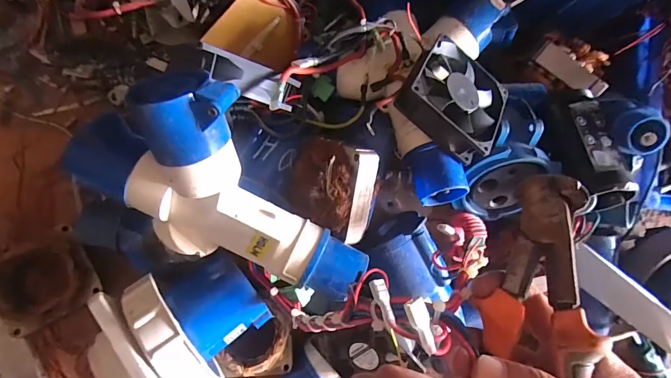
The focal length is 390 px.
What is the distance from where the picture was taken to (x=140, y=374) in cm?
25.9

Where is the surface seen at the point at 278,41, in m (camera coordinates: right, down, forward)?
(-0.054, -0.139, 0.366)

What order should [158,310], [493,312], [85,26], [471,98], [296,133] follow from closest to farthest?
[493,312], [158,310], [471,98], [296,133], [85,26]

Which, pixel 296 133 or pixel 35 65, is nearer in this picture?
pixel 296 133

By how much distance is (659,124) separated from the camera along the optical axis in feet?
1.100

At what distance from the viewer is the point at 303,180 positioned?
1.124 feet

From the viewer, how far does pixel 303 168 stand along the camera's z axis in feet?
1.111

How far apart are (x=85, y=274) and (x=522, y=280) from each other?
38.2 centimetres

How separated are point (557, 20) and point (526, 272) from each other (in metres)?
0.302

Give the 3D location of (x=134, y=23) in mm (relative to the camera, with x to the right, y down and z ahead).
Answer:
(-211, -174, 406)

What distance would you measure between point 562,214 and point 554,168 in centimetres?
15.6

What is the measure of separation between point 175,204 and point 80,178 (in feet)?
0.219

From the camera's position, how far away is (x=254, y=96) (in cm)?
28.3

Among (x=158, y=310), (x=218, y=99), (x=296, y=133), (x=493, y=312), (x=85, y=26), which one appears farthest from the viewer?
(x=85, y=26)

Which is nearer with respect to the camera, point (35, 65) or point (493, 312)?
point (493, 312)

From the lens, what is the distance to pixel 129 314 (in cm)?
27.8

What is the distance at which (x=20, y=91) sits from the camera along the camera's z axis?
41.0cm

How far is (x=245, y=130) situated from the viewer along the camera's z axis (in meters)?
0.331

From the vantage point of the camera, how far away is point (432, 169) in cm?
31.3

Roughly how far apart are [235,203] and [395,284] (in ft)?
0.487

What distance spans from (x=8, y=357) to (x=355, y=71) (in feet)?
1.530

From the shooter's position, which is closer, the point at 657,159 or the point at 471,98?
the point at 471,98

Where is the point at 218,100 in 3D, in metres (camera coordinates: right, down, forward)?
(-0.067, -0.051, 0.220)
